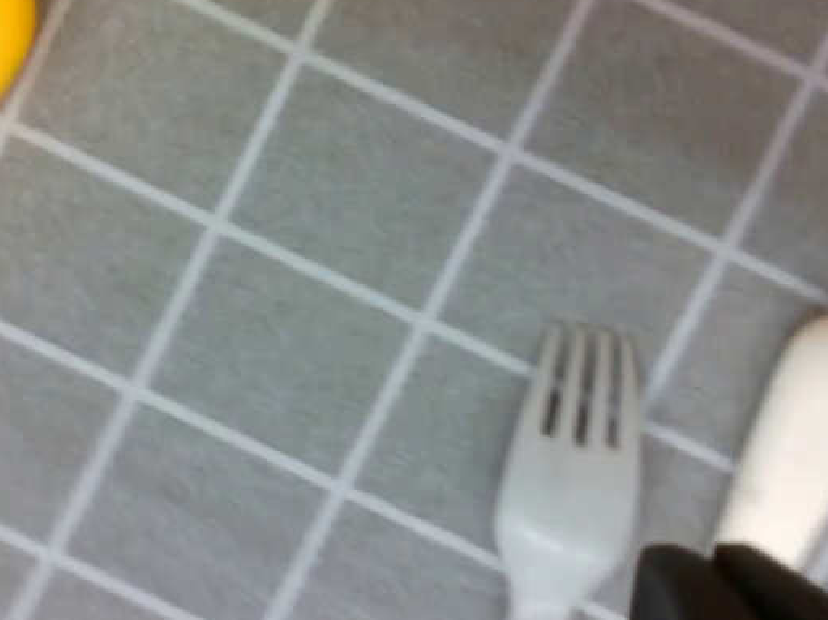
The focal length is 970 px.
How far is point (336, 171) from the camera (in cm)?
20.2
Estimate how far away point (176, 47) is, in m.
0.201
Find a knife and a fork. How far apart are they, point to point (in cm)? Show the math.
Knife: at (785, 465), depth ≈ 19.8 cm
Fork: at (574, 465), depth ≈ 20.4 cm
Offset across the image ≈ 4.1 cm
Depth offset = 20.4 - 19.8 = 0.6 cm
Straight-line distance = √(offset across the image² + depth offset²) = √(4.1² + 0.6²) = 4.1 cm
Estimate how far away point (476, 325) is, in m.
0.203
